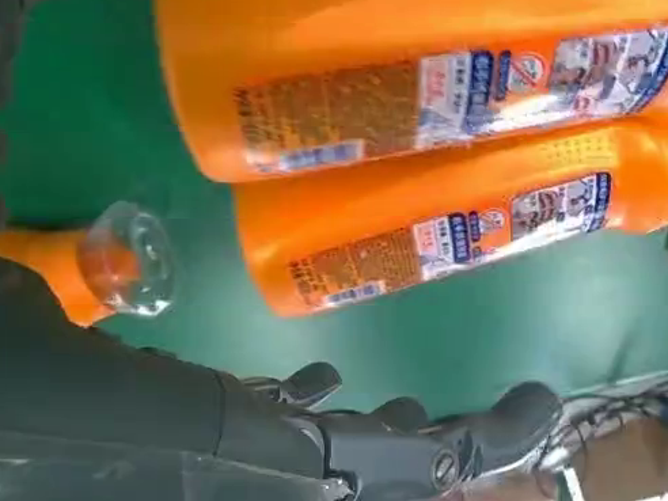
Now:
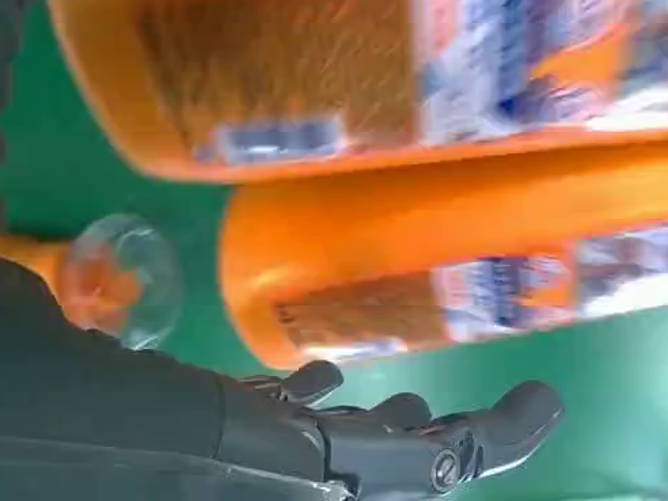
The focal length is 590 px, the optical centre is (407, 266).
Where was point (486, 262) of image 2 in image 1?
[448, 218]
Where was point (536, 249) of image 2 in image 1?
[483, 205]
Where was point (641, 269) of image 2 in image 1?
[554, 213]
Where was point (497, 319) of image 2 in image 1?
[454, 259]
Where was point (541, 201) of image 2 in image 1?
[487, 172]
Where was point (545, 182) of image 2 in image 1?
[489, 158]
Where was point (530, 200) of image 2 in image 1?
[479, 172]
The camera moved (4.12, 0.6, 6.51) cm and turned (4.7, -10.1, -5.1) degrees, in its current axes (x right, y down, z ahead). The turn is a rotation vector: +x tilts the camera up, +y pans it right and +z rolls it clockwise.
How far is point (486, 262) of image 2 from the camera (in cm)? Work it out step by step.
Same point in image 1: (448, 218)
Lens distortion: small
Without the rotation = (448, 218) rotated by (-4.7, 10.1, 5.1) degrees = (557, 275)
Shift in x = 557 - 486 = 71 px
Pixels from centre = 557 - 407 = 150 px
Depth = (focal length * move right - pixels from centre * move ahead) / shift = (590 * 4.12 - 150 * 6.51) / 71 = (2430.8 - 976.5) / 71 = 1454.3 / 71 = 20.5 cm
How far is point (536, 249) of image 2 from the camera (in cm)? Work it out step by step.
Same point in image 1: (483, 205)
Lens distortion: small
Without the rotation = (483, 205) rotated by (-4.7, 10.1, 5.1) degrees = (595, 264)
Shift in x = 595 - 536 = 59 px
Pixels from centre = 595 - 407 = 188 px
Depth = (focal length * move right - pixels from centre * move ahead) / shift = (590 * 4.12 - 188 * 6.51) / 59 = (2430.8 - 1223.88) / 59 = 1206.92 / 59 = 20.5 cm
